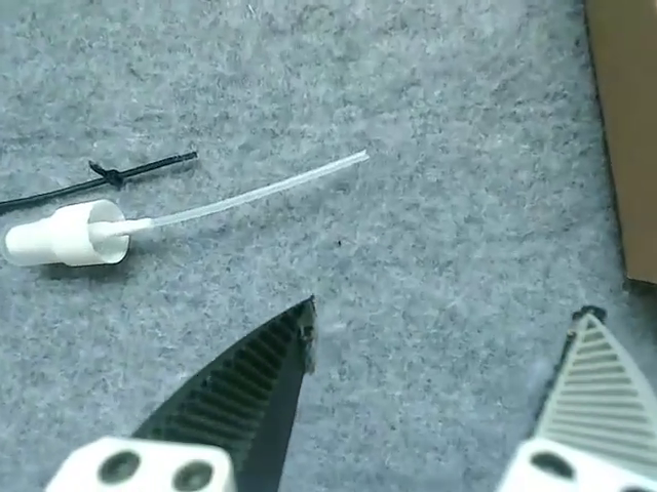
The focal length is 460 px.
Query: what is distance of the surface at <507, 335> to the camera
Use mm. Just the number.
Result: 161
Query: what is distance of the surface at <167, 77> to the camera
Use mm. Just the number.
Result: 173
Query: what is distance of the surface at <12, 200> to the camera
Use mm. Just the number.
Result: 183
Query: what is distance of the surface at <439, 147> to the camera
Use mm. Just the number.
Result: 161
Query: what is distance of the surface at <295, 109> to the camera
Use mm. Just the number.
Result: 167
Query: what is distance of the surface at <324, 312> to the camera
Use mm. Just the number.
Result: 168
